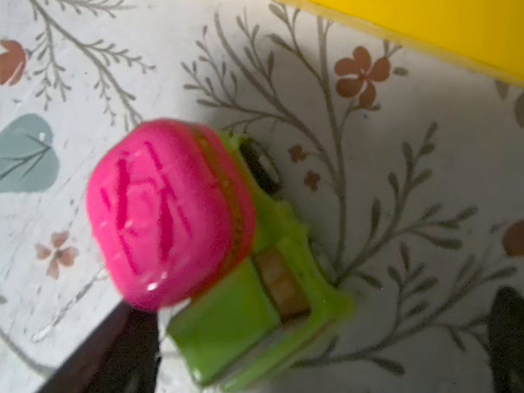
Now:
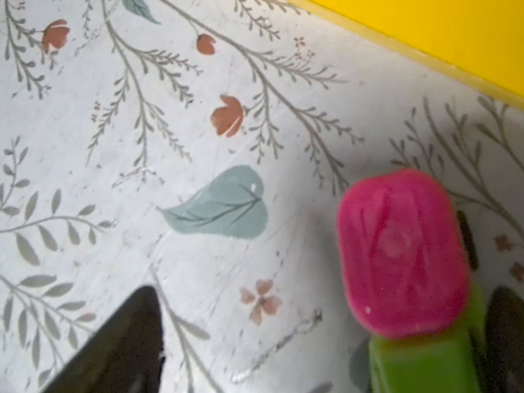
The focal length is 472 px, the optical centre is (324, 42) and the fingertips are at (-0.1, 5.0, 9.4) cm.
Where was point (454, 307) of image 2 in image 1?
[225, 248]
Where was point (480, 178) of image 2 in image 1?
[274, 91]
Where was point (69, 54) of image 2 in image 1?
out of view
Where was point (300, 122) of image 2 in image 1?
[88, 58]
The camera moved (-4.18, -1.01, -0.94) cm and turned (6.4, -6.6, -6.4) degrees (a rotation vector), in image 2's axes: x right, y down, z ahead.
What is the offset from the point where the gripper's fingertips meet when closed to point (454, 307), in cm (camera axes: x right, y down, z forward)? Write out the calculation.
Match in image 1: (225, 248)
Lens distortion: small
With the camera's turn undone = (225, 248) rotated by (-6.4, 6.6, 6.4) degrees = (251, 299)
Disparity in x = 251 - 454 = -203 px
Pixels from centre = 251 - 324 = -73 px
Depth = (focal length * move right - pixels from centre * move ahead) / disparity = (472 * (-4.18) - (-73) * (-0.94)) / (-203) = (-1972.96 - 68.62) / (-203) = -2041.58 / (-203) = 10.1 cm
Right of the camera ~ 2.8 cm
Down from the camera ~ 5.4 cm
Offset = (right, down, depth) - fingertips = (2.8, 5.4, 10.1) - (-0.1, 5.0, 9.4) = (2.9, 0.4, 0.7) cm
Would the fingertips close on that exact spot? maybe
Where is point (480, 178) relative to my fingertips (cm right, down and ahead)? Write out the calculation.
Match in image 1: (274, 91)
Lens distortion: small
With the camera's turn undone = (274, 91) rotated by (-6.4, 6.6, 6.4) degrees = (320, 142)
Disparity in x = 320 - 480 = -160 px
Pixels from centre = 320 - 324 = -4 px
Depth = (focal length * move right - pixels from centre * move ahead) / disparity = (472 * (-4.18) - (-4) * (-0.94)) / (-160) = (-1972.96 - 3.76) / (-160) = -1976.72 / (-160) = 12.4 cm
Right of the camera ~ 4.1 cm
Down from the camera ~ 3.3 cm
Offset = (right, down, depth) - fingertips = (4.1, 3.3, 12.4) - (-0.1, 5.0, 9.4) = (4.2, -1.7, 3.0) cm
Would the fingertips close on that exact spot? no
